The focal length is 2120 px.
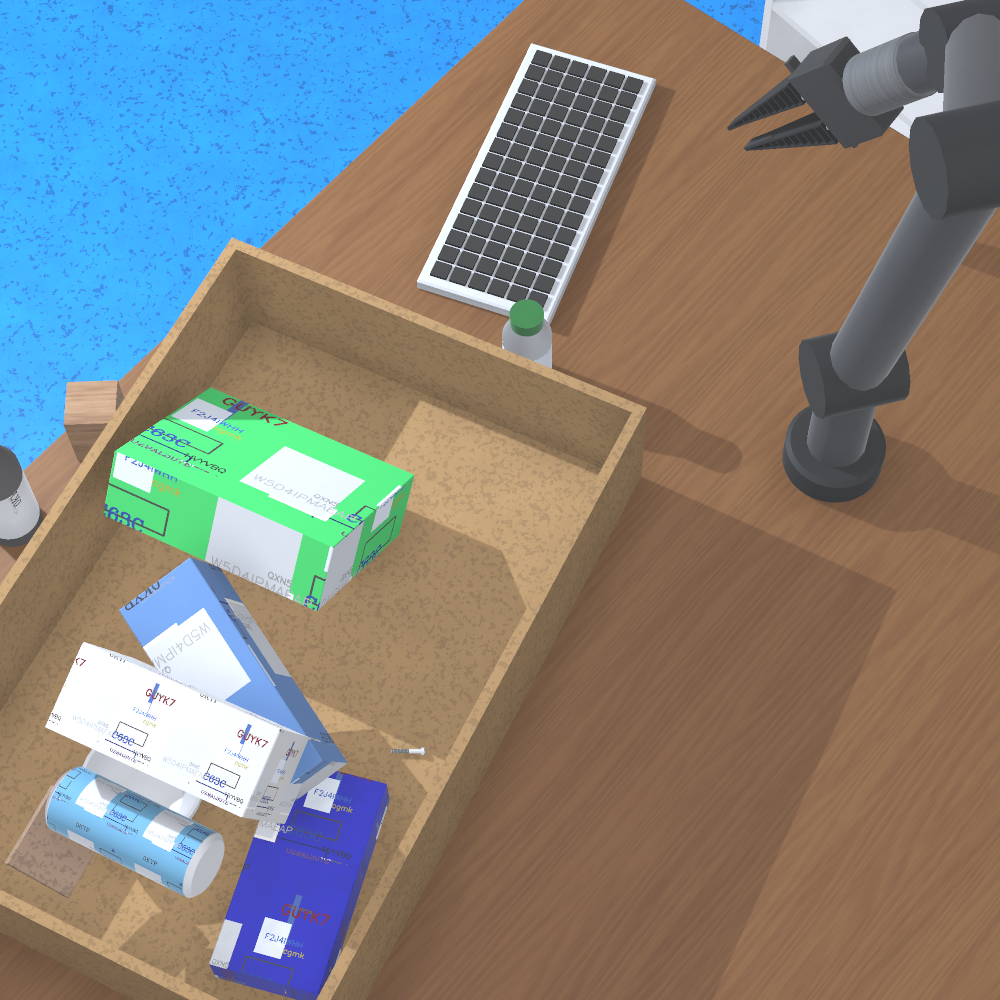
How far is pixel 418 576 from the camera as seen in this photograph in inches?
72.33

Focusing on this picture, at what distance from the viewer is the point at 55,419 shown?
300.0 centimetres

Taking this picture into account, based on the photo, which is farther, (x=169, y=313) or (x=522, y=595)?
(x=169, y=313)

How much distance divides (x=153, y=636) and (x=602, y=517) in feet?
1.276

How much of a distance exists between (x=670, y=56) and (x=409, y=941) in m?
0.924

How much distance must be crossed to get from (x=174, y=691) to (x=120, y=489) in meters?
0.230

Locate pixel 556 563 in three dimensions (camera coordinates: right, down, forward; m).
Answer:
(0.045, 0.051, 1.710)

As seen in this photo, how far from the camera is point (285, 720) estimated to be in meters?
1.634

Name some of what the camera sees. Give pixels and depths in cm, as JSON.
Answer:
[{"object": "box", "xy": [258, 496], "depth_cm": 172.8}, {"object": "can", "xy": [134, 831], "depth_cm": 159.5}]

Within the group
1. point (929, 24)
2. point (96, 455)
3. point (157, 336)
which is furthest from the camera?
point (157, 336)

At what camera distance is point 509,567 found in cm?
184.0

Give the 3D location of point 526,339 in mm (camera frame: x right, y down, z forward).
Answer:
(23, -140, 1848)

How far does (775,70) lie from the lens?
6.866 ft

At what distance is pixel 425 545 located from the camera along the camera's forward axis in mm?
1851

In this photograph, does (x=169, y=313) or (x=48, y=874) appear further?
(x=169, y=313)

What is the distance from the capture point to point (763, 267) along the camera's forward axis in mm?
1984

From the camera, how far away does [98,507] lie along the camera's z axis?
1.806 meters

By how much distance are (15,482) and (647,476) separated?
0.547 m
